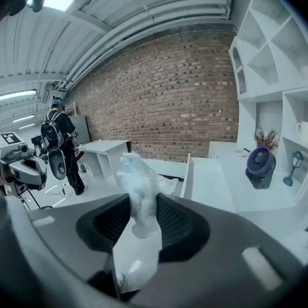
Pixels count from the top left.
- nearest to cam (the drawer at (208, 173)|the wad at (137, 180)): The wad
- Distance (point (164, 100), point (81, 200)): 84.2 inches
- range to point (81, 200): 46.5 inches
- distance camera to point (164, 100): 48.5 inches
